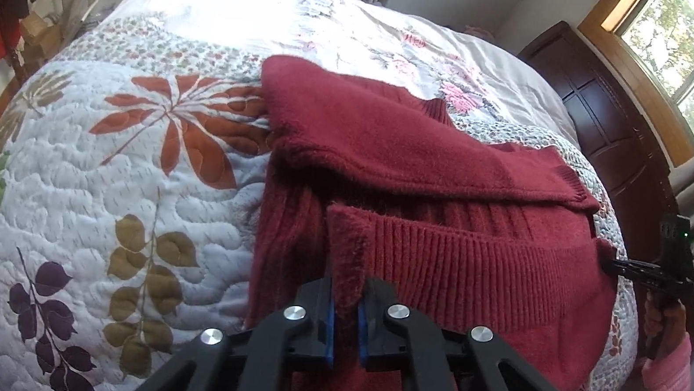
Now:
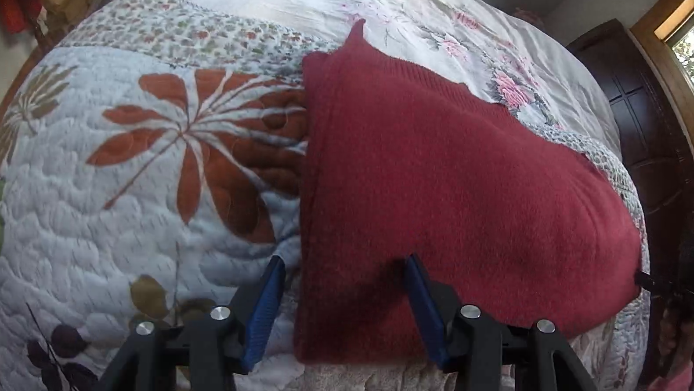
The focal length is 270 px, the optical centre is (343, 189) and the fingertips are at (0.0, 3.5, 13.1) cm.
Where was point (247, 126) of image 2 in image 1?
[216, 108]
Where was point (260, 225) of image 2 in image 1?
[224, 176]
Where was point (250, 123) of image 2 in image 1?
[218, 107]
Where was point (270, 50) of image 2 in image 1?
[233, 67]
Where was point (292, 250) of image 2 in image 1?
[250, 193]
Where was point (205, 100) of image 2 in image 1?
[184, 92]
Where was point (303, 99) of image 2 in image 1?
[259, 92]
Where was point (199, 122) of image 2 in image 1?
[180, 105]
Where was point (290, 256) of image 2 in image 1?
[248, 197]
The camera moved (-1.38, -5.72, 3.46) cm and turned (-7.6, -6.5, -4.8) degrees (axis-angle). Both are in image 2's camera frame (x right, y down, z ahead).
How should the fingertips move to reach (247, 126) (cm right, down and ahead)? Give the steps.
Match in image 1: (216, 108)
Lens distortion: too large to triangulate
Depth by eye ≈ 15.2 cm
Right of the camera ≈ -5.8 cm
Down from the camera ≈ -3.8 cm
Offset = (right, down, depth) - fingertips = (-5.8, -3.8, 15.2) - (0.0, 3.5, 13.1) = (-5.8, -7.3, 2.1) cm
Is that point where the fingertips would close? no
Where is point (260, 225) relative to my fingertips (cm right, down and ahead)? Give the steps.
Match in image 1: (224, 176)
Lens distortion: small
Corrected for the turn = (224, 176) rotated by (7.6, 6.5, 4.8) degrees = (260, 132)
Disparity in y = 132 - 225 = -93 px
Pixels from centre = 132 - 189 = -57 px
Depth = (focal length · move down - pixels from centre · move ahead) / disparity = (270 · (-5.72) - (-57) · 3.46) / (-93) = (-1544.4 - (-197.22)) / (-93) = -1347.18 / (-93) = 14.5 cm
Right of the camera ≈ -4.6 cm
Down from the camera ≈ 2.0 cm
Offset = (right, down, depth) - fingertips = (-4.6, 2.0, 14.5) - (0.0, 3.5, 13.1) = (-4.6, -1.5, 1.4) cm
Is that point where the fingertips would close? no
